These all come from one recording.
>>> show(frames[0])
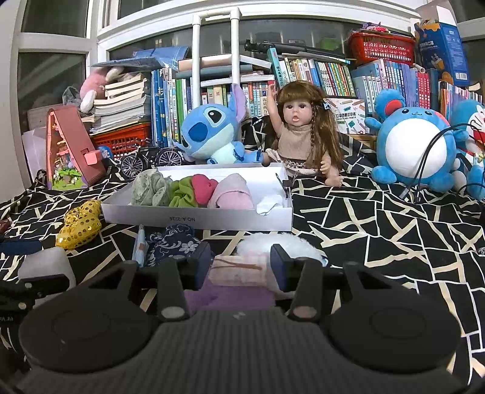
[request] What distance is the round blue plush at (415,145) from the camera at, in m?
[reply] 0.351
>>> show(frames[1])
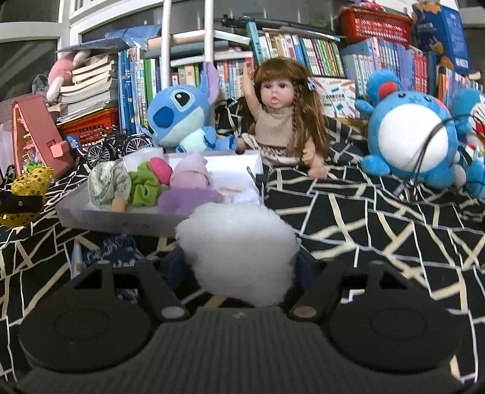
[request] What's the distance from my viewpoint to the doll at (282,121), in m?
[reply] 0.420
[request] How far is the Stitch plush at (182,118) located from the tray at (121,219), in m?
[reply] 0.244
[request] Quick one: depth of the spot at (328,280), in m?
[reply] 0.073
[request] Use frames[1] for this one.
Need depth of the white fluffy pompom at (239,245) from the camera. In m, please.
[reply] 0.123
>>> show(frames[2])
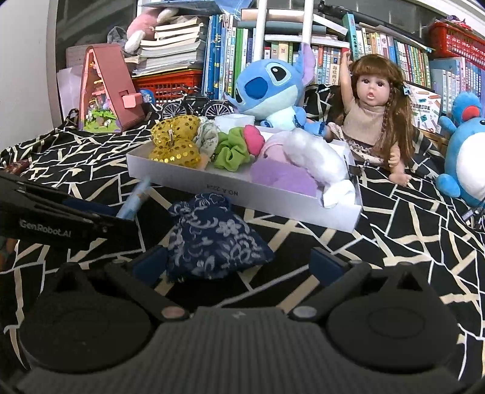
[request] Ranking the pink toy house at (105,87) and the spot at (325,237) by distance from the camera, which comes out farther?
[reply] pink toy house at (105,87)
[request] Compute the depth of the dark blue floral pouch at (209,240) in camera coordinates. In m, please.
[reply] 0.160
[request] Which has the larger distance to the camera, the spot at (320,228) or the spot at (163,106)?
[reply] spot at (163,106)
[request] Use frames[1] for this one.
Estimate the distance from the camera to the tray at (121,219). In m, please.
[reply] 0.246
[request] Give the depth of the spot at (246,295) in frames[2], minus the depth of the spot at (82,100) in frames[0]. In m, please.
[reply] -0.383
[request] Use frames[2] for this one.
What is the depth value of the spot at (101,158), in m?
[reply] 0.355
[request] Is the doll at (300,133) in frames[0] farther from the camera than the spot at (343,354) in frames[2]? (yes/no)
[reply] yes
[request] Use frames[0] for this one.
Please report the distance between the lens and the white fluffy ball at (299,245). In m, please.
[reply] 0.195
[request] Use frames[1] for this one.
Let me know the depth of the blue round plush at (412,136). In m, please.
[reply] 0.308
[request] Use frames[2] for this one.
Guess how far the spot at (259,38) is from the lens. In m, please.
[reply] 0.437
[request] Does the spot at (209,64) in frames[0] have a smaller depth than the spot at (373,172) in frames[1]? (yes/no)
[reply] no
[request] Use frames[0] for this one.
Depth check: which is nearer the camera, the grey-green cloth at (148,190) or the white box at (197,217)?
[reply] white box
